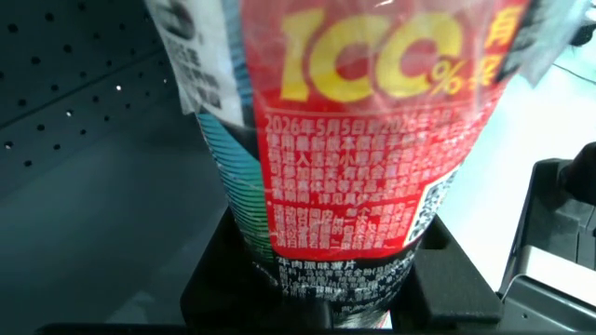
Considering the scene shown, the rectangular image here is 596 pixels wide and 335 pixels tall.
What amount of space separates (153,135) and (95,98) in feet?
0.196

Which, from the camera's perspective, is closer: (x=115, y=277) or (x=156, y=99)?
(x=115, y=277)

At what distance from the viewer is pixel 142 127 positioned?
1.043 ft

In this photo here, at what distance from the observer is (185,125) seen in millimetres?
329

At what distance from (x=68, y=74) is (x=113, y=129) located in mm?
69

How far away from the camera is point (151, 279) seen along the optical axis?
0.230 metres

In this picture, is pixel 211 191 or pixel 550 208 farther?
pixel 550 208

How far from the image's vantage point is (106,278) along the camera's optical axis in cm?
22.8

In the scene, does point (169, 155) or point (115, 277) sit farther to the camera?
point (169, 155)

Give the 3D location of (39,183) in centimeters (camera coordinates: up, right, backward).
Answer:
(-1.0, -22.6, -26.4)

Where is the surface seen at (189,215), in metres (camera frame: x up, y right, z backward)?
(-0.038, -0.094, -0.264)

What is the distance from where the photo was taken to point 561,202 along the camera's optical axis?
44.5 cm

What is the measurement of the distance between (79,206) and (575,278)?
55.0 centimetres

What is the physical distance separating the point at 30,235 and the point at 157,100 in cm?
17.2

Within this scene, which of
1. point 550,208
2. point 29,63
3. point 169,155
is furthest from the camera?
point 550,208

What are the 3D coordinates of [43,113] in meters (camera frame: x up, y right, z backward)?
(0.048, -0.211, -0.250)

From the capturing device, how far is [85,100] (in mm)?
272

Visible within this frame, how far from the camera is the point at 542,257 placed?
393 mm

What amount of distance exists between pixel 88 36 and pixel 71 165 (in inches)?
4.57

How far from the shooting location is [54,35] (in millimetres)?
230

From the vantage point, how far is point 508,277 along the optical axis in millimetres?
403

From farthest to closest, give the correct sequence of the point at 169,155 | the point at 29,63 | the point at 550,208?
the point at 550,208 > the point at 169,155 > the point at 29,63

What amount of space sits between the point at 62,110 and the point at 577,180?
0.633m
